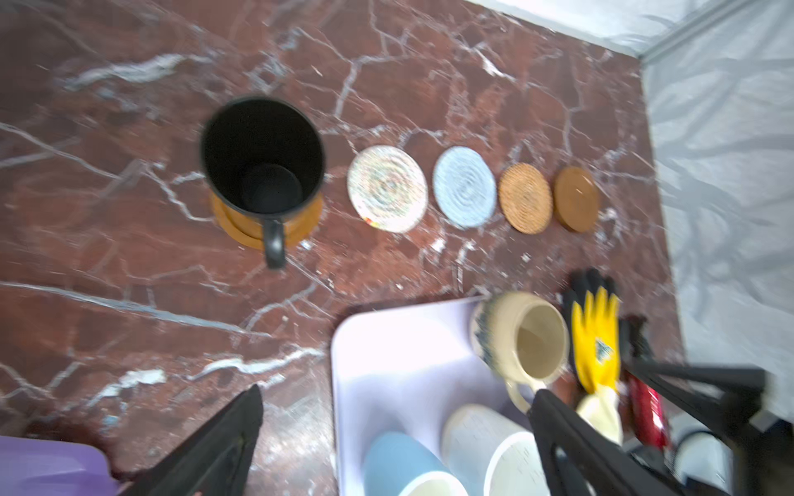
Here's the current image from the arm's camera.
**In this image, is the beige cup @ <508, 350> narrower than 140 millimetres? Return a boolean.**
True

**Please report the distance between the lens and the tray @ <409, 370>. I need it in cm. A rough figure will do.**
35

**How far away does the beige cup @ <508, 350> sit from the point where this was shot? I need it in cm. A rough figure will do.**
30

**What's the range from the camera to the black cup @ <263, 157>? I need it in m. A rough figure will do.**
0.28

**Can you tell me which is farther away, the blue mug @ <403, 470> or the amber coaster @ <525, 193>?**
amber coaster

